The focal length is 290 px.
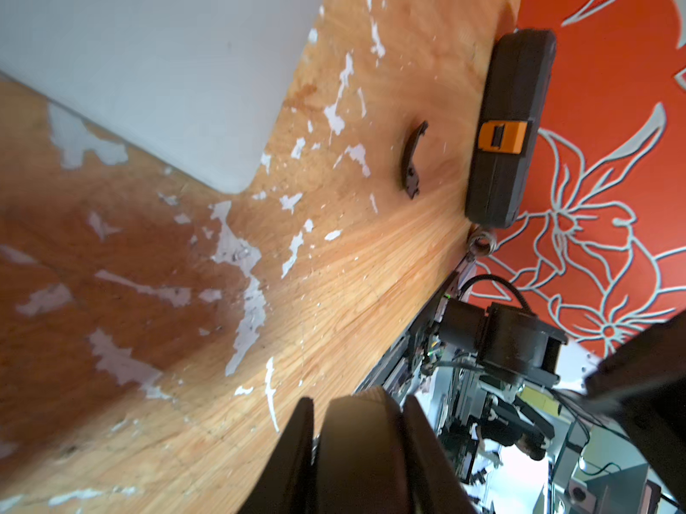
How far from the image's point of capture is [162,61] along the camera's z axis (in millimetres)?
73

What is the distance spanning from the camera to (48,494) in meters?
0.085

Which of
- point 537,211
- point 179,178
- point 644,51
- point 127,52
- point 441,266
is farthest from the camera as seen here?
point 537,211

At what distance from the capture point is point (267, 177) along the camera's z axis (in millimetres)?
120

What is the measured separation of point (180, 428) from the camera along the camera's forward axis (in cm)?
11.6

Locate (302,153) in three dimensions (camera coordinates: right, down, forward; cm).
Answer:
(-1.8, -4.5, 13.3)

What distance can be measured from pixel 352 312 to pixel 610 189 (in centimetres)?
59.2

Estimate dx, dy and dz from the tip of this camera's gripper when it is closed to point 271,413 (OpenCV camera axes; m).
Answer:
(-0.042, 0.032, 0.064)

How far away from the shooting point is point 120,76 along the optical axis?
0.068 meters

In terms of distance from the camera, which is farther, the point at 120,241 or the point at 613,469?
the point at 613,469

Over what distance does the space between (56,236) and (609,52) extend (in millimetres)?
720

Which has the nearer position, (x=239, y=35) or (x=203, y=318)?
(x=239, y=35)

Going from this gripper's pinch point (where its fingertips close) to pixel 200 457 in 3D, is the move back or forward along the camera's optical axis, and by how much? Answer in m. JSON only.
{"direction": "forward", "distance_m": 0.031}

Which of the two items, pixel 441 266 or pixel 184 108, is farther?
pixel 441 266

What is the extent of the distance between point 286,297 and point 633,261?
27.12 inches

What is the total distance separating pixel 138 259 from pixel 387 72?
0.541 feet

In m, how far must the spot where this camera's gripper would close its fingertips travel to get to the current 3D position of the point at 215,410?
0.067

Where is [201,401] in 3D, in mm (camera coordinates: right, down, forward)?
(-57, 55, 121)

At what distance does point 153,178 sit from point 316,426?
184 millimetres

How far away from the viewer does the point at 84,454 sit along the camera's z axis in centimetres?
9.0

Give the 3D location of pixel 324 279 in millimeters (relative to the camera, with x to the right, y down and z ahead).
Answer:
(-10, 12, 173)

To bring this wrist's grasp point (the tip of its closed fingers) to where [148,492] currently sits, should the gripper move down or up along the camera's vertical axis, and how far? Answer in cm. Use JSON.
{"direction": "down", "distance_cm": 3.4}

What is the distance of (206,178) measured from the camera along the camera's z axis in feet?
0.293

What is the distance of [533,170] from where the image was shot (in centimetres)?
57.3

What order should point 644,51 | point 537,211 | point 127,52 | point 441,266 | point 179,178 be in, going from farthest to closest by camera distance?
point 537,211
point 644,51
point 441,266
point 179,178
point 127,52

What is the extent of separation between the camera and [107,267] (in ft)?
0.272

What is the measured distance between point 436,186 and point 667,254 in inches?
20.43
